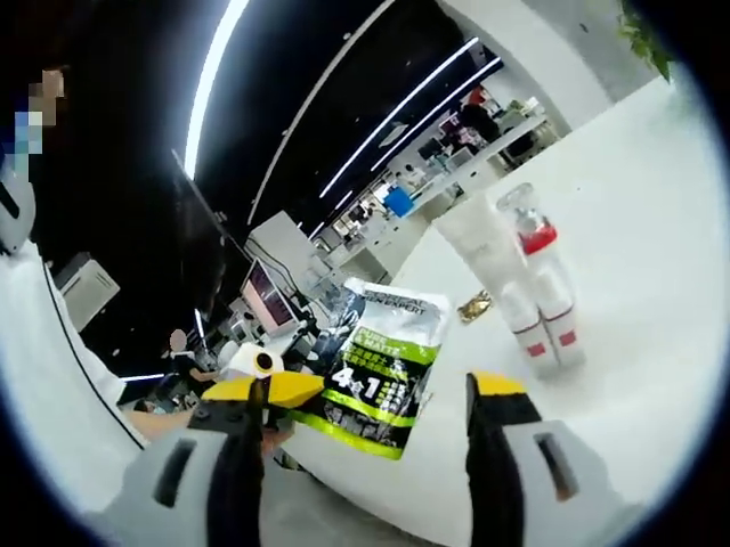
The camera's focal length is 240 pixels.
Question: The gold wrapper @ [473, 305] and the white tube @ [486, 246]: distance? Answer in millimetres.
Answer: 219

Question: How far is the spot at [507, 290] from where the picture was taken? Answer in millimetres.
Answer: 160

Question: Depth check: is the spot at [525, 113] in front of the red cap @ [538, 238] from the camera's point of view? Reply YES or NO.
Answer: NO

